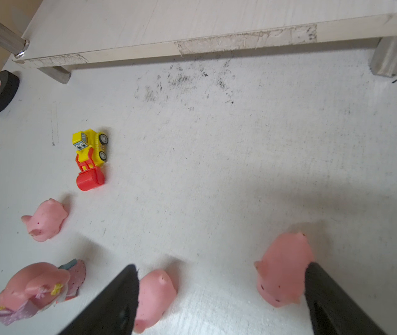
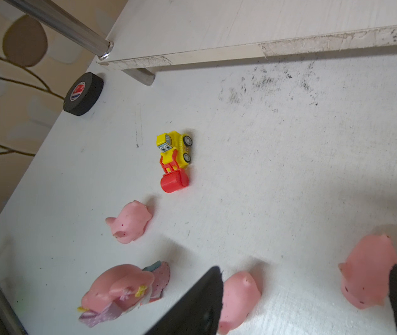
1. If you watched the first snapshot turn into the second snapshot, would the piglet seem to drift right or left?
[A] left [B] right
[B] right
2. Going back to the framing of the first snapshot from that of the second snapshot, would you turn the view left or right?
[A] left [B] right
[B] right
